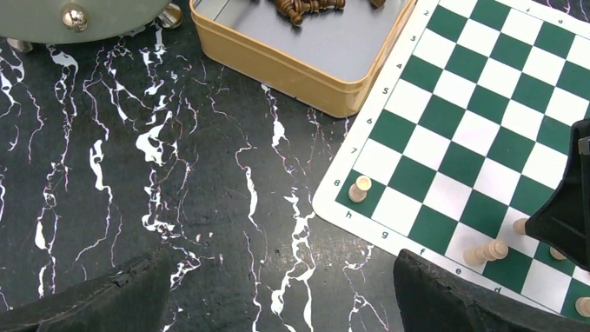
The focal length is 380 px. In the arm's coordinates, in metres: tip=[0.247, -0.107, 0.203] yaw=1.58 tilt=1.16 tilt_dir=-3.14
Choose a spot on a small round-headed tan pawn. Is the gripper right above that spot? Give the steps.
Small round-headed tan pawn: pixel (361, 186)
Where the gripper would land: (278, 291)
Offset right in the picture ≈ 0.072 m
Offset up in the picture ≈ 0.088 m
Picture right, in the arm's axes = (cos(yaw), sin(yaw)) = (cos(1.58), sin(1.58)) = (-0.009, 1.000)
Picture up, in the arm's axes = (-sin(yaw), cos(yaw)) = (-1.000, -0.009)
Move = offset right * picture right + offset up * picture up = 0.072 * (-0.009, 1.000) + 0.088 * (-1.000, -0.009) = (-0.089, 0.071) m
Target = tip + move = (0.247, -0.107) + (-0.089, 0.071) = (0.158, -0.036) m
Distance to move = sqrt((-0.089)^2 + 0.071^2) = 0.114 m
Lined up (within 0.02 m)? 0.114 >= 0.02, so no
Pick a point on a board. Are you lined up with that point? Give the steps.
Board: pixel (500, 73)
Where the gripper would land: (278, 291)
Offset right in the picture ≈ 0.230 m
Offset up in the picture ≈ 0.224 m
Picture right, in the arm's axes = (cos(yaw), sin(yaw)) = (cos(1.58), sin(1.58)) = (-0.009, 1.000)
Picture up, in the arm's axes = (-sin(yaw), cos(yaw)) = (-1.000, -0.009)
Move = offset right * picture right + offset up * picture up = 0.230 * (-0.009, 1.000) + 0.224 * (-1.000, -0.009) = (-0.226, 0.228) m
Target = tip + move = (0.247, -0.107) + (-0.226, 0.228) = (0.021, 0.121) m
Distance to move = sqrt((-0.226)^2 + 0.228^2) = 0.321 m
Lined up (within 0.02 m)? 0.321 >= 0.02, so no
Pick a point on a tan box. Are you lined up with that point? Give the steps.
Tan box: pixel (348, 32)
Where the gripper would land: (278, 291)
Offset right in the picture ≈ 0.073 m
Offset up in the picture ≈ 0.271 m
Picture right, in the arm's axes = (cos(yaw), sin(yaw)) = (cos(1.58), sin(1.58)) = (-0.009, 1.000)
Picture up, in the arm's axes = (-sin(yaw), cos(yaw)) = (-1.000, -0.009)
Move = offset right * picture right + offset up * picture up = 0.073 * (-0.009, 1.000) + 0.271 * (-1.000, -0.009) = (-0.272, 0.071) m
Target = tip + move = (0.247, -0.107) + (-0.272, 0.071) = (-0.025, -0.036) m
Distance to move = sqrt((-0.272)^2 + 0.071^2) = 0.281 m
Lined up (within 0.02 m)? 0.281 >= 0.02, so no
